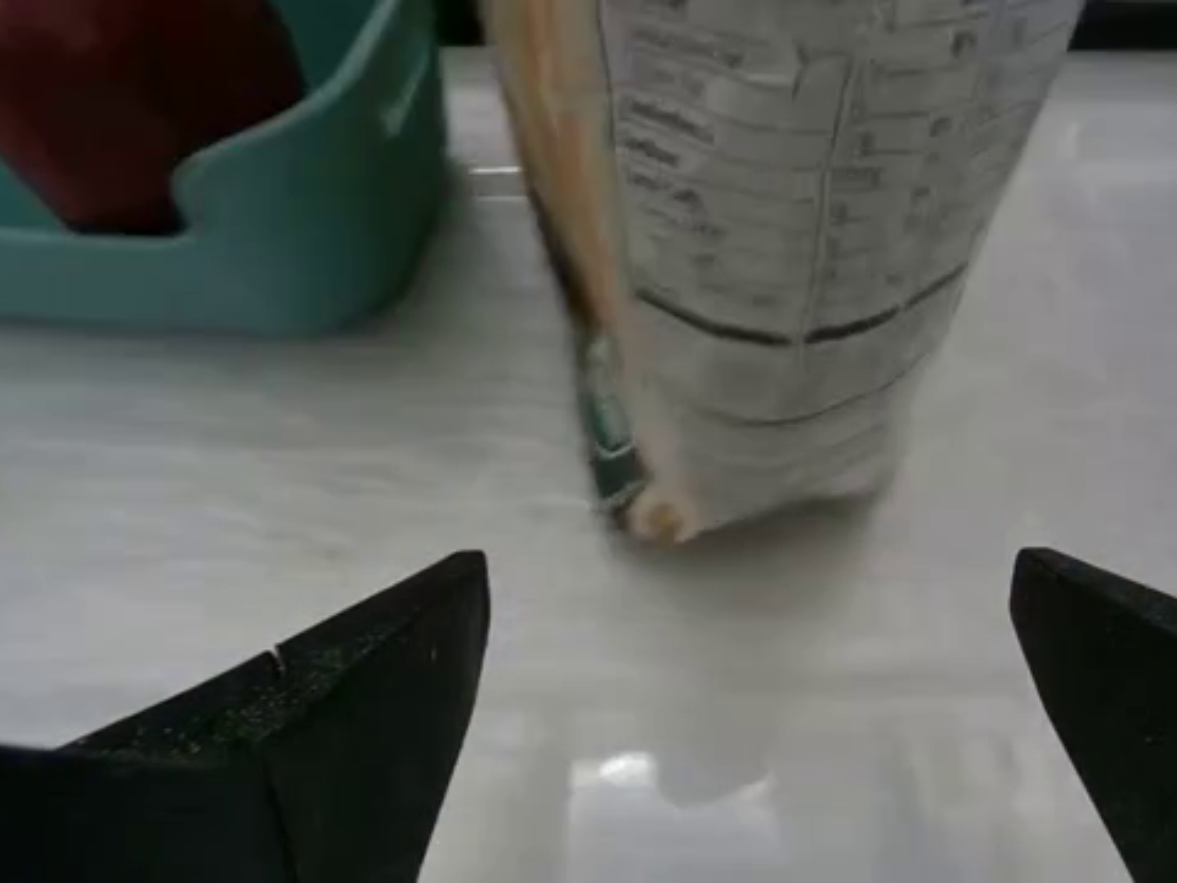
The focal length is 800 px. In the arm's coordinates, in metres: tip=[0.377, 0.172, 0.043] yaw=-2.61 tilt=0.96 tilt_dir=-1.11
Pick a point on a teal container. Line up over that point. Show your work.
Teal container: at (307, 194)
Where the gripper would land: (712, 698)
Offset right in the image ≈ -0.081 m
Offset up in the image ≈ 0.079 m
Image right, in the arm's axes = (cos(yaw), sin(yaw)) = (cos(-2.61), sin(-2.61)) = (-0.862, -0.507)
Image up, in the arm's axes = (-sin(yaw), cos(yaw)) = (0.507, -0.862)
Move = offset right · image right + offset up · image up = -0.081 · (-0.862, -0.507) + 0.079 · (0.507, -0.862) = (0.110, -0.027) m
New position = tip + move = (0.377, 0.172) + (0.110, -0.027) = (0.487, 0.145) m
Distance to move = √(0.110² + (-0.027)²) = 0.113 m
Lined up before the move (within 0.02 m)? 0.113 ≥ 0.02, so no
